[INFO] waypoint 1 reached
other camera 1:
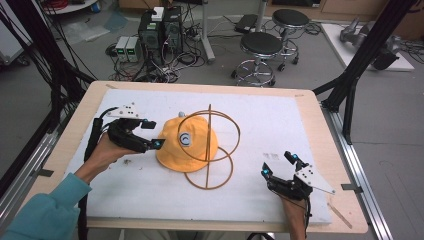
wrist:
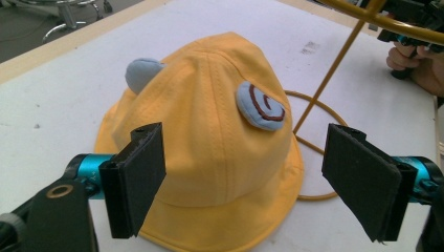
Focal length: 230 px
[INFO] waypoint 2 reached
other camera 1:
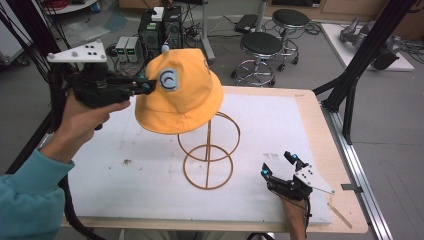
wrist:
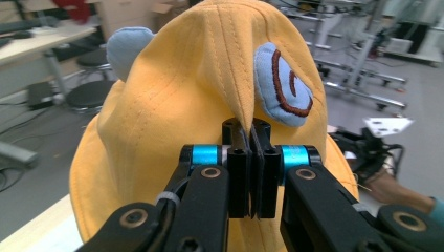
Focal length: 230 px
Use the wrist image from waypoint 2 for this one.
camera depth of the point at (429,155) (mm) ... 1558
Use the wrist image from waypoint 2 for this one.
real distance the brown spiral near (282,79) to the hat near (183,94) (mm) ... 62
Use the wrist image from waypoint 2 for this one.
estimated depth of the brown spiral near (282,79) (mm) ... 138
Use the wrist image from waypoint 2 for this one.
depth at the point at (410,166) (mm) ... 1479
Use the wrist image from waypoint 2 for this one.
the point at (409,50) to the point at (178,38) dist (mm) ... 3883
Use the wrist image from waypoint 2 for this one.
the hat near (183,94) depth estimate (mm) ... 143
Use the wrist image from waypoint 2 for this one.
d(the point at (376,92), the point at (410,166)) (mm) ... 1001
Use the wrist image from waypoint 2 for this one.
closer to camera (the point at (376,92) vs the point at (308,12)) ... point at (376,92)
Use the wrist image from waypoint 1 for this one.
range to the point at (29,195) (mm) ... 206
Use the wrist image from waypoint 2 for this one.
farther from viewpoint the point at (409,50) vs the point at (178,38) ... point at (409,50)
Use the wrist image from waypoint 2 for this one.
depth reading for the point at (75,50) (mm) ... 2251
